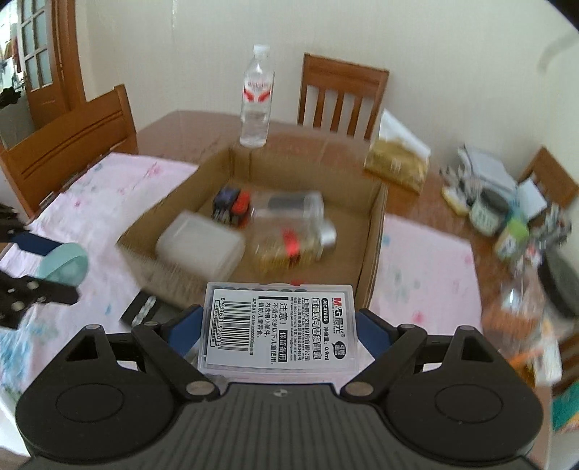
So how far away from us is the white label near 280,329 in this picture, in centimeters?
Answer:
12.3 cm
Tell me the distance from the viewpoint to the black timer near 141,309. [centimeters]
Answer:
26.9 cm
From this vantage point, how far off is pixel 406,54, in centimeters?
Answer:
86.5 cm
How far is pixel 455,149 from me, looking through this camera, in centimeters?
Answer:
109.0 cm
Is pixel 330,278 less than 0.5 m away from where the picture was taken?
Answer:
Yes
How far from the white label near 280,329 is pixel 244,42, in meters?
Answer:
1.385 m
